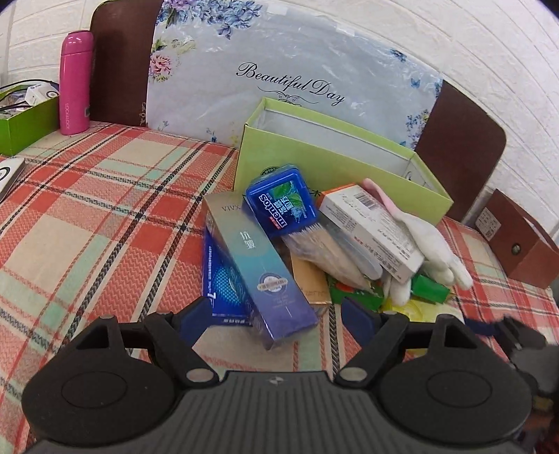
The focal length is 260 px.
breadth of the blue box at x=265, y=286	4.1 cm
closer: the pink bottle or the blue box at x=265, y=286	The blue box
